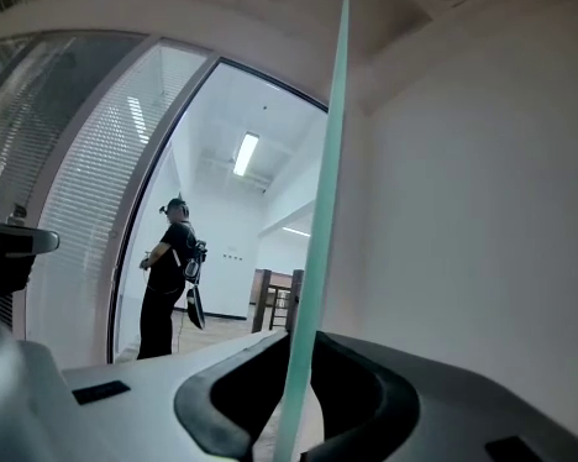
[INFO] the spot at column 300, row 113 compared to the spot at column 135, row 220, nearer: The spot at column 135, row 220.
[INFO] distance from camera to the spot at column 219, row 105: 2.85 meters.
[INFO] the spot at column 240, row 285 distance from the spot at column 178, row 256: 3.06 meters.
